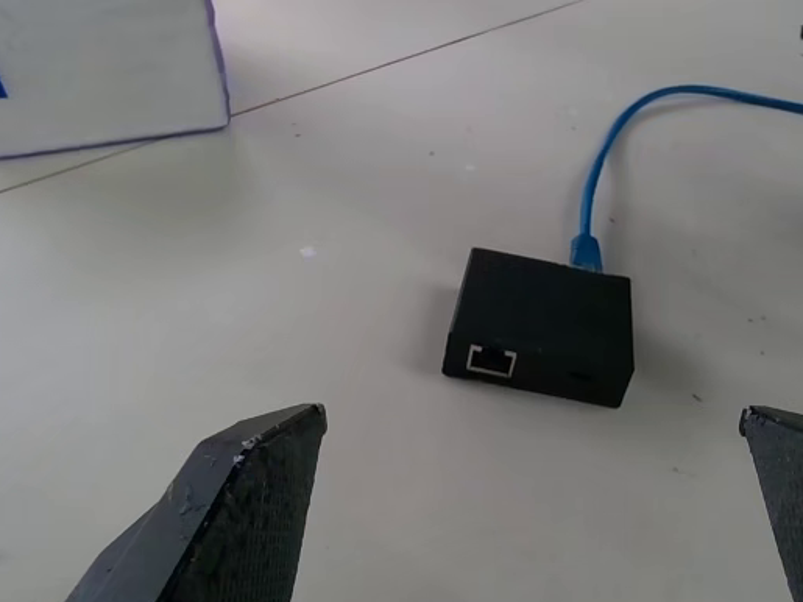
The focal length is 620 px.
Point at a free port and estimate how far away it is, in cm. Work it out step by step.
Position in the image: (487, 359)
Endpoints: (468, 357), (513, 366)
Size in pixels = sqrt((513 - 468)**2 + (366 - 357)**2) = 46 px
Physical size ~ 1.4 cm
Depth = focal length * physical size / size in pixels = 620 * 1.4 / 46 = 18.9 cm
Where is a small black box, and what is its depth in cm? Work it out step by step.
Position in the image: (538, 326)
Endpoints: (456, 310), (632, 344)
Size in pixels = sqrt((632 - 456)**2 + (344 - 310)**2) = 179 px
Physical size ~ 5.2 cm
Depth = focal length * physical size / size in pixels = 620 * 5.2 / 179 = 18.0 cm
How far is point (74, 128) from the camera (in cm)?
21.8
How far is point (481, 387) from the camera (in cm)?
18.8
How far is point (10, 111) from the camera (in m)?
0.204
